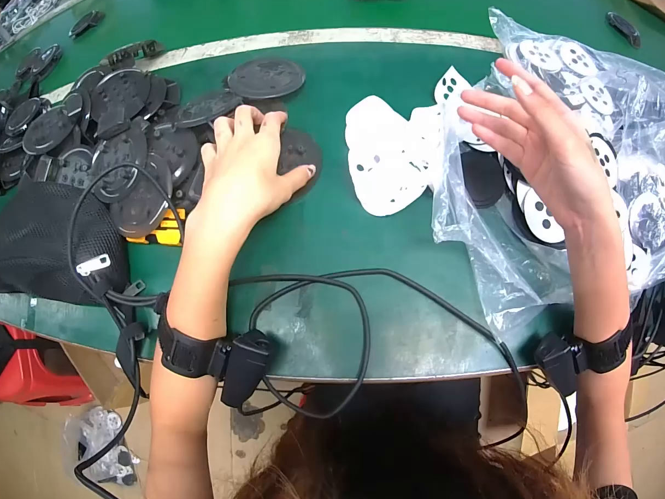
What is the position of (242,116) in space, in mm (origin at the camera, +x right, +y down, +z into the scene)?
(-81, -120, 278)

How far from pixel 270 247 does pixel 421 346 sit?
0.549 feet

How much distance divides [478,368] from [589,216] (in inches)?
6.61

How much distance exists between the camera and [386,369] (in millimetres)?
283

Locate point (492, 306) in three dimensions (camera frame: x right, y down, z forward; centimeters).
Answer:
(14.7, 5.4, 28.1)

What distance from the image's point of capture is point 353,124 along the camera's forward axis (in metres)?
0.333

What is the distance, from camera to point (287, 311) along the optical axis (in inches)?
11.88

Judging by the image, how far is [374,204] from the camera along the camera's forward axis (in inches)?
12.33

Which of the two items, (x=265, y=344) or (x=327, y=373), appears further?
(x=327, y=373)

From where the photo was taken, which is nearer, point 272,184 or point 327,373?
point 272,184

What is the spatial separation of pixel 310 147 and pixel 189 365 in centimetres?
23.8

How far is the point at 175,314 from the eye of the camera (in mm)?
237

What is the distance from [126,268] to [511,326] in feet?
1.301

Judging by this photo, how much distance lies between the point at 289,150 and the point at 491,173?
21.4cm

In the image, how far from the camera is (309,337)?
0.295m

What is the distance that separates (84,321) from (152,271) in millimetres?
117

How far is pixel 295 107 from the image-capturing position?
0.354 metres

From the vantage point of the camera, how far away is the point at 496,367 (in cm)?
27.9

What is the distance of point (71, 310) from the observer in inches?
12.27

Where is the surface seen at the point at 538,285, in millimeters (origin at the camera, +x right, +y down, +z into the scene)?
(207, 38, 292)
